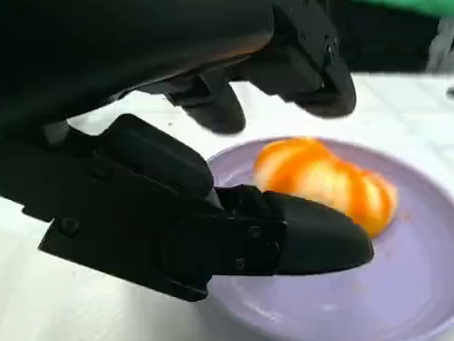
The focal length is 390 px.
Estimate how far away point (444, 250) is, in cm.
26.0
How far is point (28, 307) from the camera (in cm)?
20.7
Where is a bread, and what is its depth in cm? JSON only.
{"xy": [297, 167], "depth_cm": 26.5}
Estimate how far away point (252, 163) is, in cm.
31.9
